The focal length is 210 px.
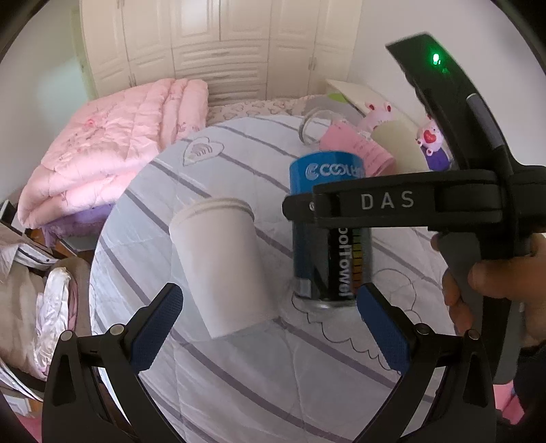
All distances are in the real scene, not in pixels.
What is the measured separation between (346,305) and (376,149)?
182 mm

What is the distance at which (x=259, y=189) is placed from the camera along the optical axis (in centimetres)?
24.3

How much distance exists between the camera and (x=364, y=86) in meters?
1.333

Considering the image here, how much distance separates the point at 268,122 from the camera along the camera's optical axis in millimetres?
334

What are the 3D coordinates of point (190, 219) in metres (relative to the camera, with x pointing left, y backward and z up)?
(0.055, -0.141, 0.003)

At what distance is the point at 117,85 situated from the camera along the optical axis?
45.52 inches

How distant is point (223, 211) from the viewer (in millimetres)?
148

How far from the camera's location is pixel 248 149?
287mm

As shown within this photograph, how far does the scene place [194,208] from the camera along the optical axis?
0.471 feet

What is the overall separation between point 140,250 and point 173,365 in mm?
119

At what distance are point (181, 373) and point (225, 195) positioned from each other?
0.190m

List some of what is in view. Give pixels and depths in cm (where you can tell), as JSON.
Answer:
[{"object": "beige cup", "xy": [399, 147], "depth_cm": 23.1}, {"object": "white paper cup", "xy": [222, 262], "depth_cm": 13.4}, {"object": "pink cup", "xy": [355, 150]}, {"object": "striped sheet", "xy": [239, 375], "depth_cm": 13.3}, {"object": "clear glass", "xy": [314, 126]}, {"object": "folded pink quilt", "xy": [113, 150], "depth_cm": 54.5}]

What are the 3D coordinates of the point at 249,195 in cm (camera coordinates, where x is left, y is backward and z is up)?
(2.2, -23.8, 3.3)

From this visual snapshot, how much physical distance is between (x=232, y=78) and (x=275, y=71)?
36.6 cm

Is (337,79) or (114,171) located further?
(337,79)

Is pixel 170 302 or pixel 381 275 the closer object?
pixel 170 302

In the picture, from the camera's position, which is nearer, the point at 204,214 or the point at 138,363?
the point at 138,363

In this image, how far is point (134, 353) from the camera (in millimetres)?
55
